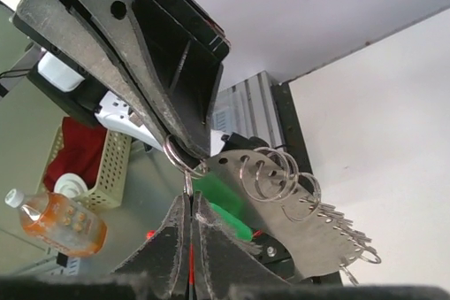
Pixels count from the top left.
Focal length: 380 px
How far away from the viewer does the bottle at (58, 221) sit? 68 cm
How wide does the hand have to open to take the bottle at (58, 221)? 9 cm
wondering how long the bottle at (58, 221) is 20 cm
